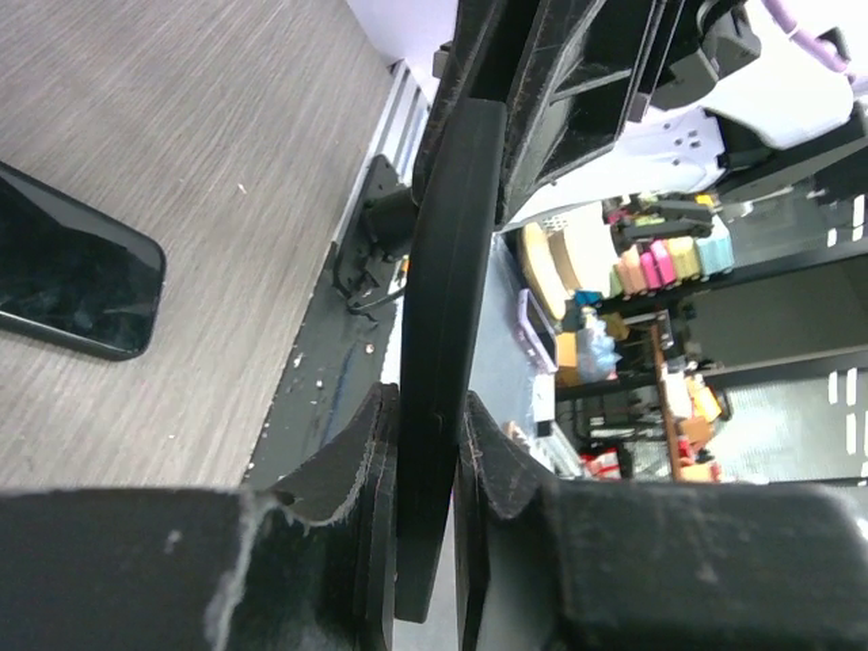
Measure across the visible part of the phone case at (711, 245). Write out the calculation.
Physical span ≈ 29.3 cm
Edge pixels: (697, 249), (731, 241)
Apparent span = sqrt((731 - 697)^2 + (249 - 241)^2) = 35 px
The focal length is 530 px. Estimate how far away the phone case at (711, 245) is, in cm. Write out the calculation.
Depth = focal length * physical span / apparent span = 530 * 29.3 / 35 = 443.7 cm
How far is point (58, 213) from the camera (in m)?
0.266
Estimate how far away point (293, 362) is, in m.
0.410
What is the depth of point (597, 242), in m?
1.127
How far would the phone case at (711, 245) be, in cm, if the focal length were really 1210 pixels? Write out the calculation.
Depth = focal length * physical span / apparent span = 1210 * 29.3 / 35 = 1012.9 cm
